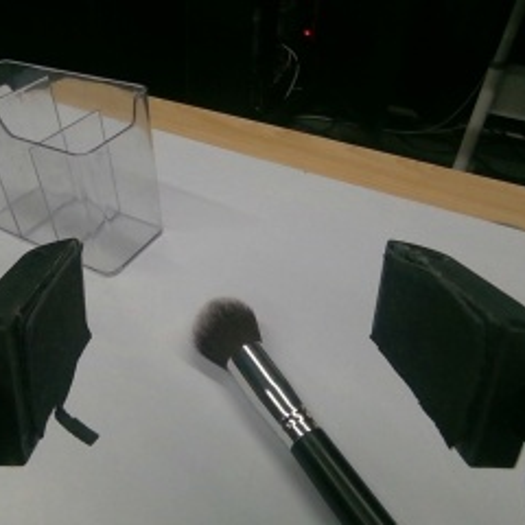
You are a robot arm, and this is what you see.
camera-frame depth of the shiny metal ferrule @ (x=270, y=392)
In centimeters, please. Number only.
21
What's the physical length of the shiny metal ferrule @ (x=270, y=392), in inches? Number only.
2
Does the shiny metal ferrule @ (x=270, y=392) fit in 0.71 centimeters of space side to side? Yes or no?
no
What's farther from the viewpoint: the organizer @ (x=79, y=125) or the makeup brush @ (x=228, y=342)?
organizer
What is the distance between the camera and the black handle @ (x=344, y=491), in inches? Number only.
7
